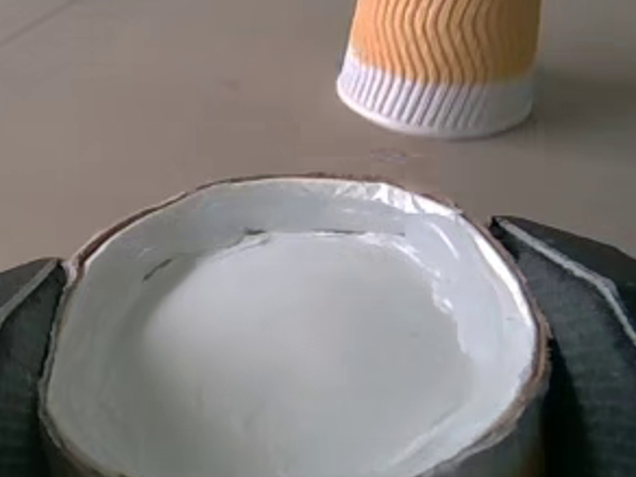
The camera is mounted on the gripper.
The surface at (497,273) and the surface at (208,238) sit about 35 millimetres from each other.
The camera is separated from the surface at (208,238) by 106 millimetres.
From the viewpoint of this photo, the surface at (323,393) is 84 millimetres away.
